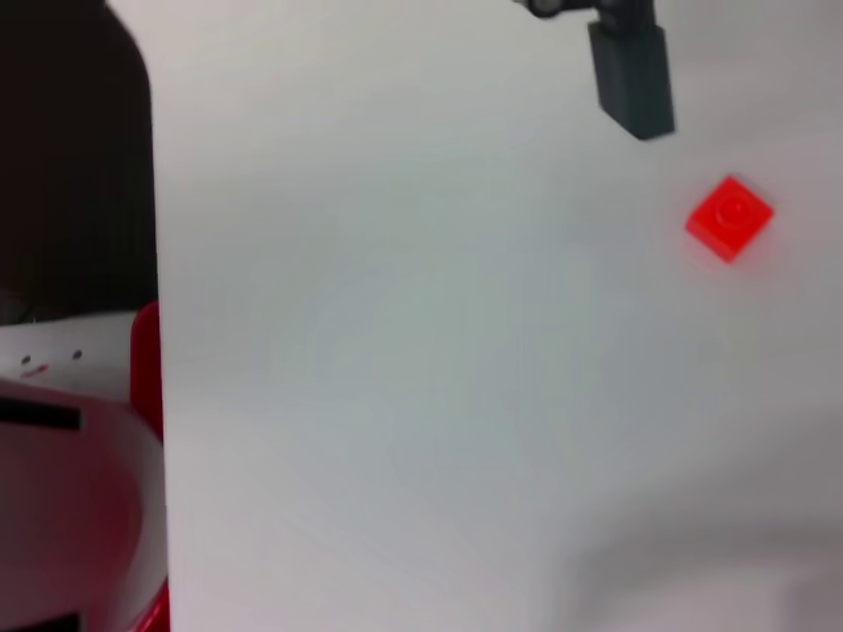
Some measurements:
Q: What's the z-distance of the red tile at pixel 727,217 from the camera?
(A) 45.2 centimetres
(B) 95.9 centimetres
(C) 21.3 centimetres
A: (C) 21.3 centimetres
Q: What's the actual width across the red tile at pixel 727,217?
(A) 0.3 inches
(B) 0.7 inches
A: (B) 0.7 inches
